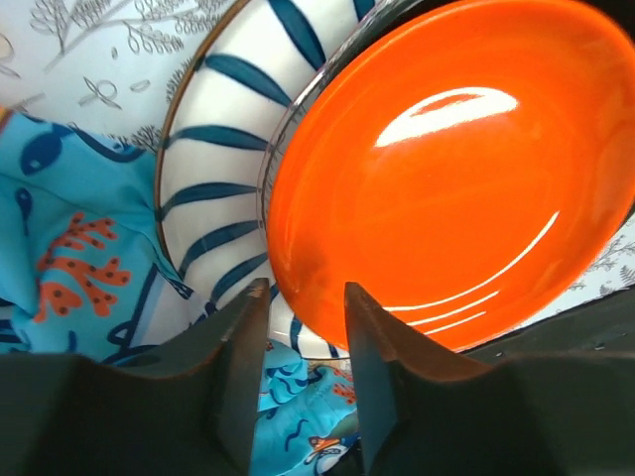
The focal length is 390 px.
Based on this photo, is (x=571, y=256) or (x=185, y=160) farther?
(x=571, y=256)

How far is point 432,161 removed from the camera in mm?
147

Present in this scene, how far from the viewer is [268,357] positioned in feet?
0.546

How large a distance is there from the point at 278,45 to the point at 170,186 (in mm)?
61

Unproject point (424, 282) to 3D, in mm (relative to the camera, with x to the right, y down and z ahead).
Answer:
(52, 18, 177)

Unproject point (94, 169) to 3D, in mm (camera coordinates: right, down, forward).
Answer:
(-70, -24, 125)

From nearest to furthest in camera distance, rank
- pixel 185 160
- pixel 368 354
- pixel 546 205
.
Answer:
pixel 368 354
pixel 185 160
pixel 546 205

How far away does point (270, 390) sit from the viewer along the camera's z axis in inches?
8.68

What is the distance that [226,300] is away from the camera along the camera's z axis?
7.19 inches

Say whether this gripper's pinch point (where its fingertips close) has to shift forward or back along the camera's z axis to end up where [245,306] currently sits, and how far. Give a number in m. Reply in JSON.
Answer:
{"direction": "back", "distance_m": 0.038}

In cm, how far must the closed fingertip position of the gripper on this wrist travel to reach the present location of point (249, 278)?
4.2

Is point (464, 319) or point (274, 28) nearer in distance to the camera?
point (274, 28)

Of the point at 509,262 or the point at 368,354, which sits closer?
the point at 368,354

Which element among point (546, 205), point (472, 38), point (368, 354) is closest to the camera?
point (368, 354)

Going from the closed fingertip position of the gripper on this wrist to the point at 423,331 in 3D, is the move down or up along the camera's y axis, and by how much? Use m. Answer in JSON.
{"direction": "down", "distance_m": 0.025}

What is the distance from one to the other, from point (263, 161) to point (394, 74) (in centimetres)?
5.8

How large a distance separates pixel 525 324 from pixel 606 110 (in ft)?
0.673

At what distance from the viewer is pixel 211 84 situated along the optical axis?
0.126 m

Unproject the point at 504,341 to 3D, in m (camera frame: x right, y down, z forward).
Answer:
(0.155, 0.080, 0.307)

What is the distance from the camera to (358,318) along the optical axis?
0.111 meters

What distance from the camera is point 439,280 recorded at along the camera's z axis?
178 millimetres

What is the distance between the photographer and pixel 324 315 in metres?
0.166

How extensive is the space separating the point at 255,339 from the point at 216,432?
0.046 meters

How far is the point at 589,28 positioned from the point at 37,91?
0.566ft

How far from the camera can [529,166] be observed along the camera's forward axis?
154 millimetres

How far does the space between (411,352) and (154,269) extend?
0.094 m

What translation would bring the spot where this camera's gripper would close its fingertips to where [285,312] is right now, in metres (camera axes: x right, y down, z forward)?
(-0.011, 0.019, 0.053)
